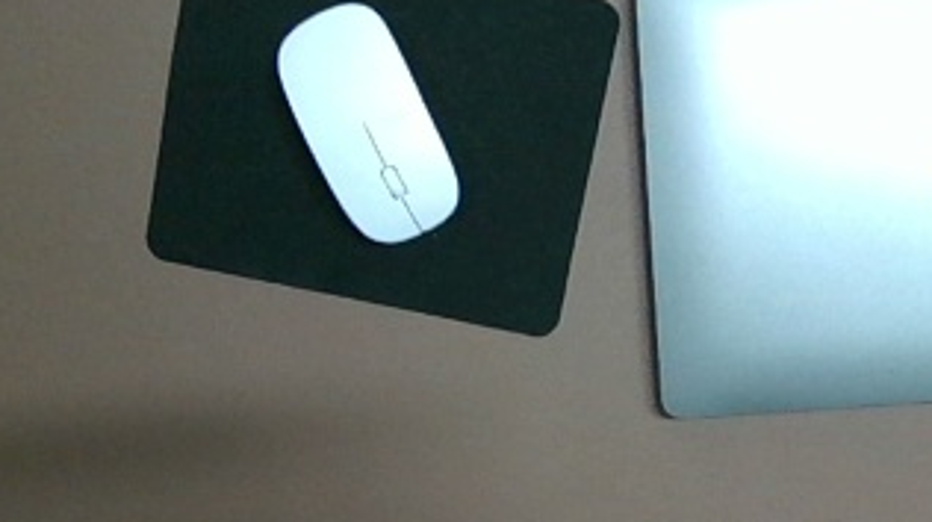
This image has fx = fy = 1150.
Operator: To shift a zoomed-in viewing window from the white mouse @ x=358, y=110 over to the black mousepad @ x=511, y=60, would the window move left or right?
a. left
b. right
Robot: b
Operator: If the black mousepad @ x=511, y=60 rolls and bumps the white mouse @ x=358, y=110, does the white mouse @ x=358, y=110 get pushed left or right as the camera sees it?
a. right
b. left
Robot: b
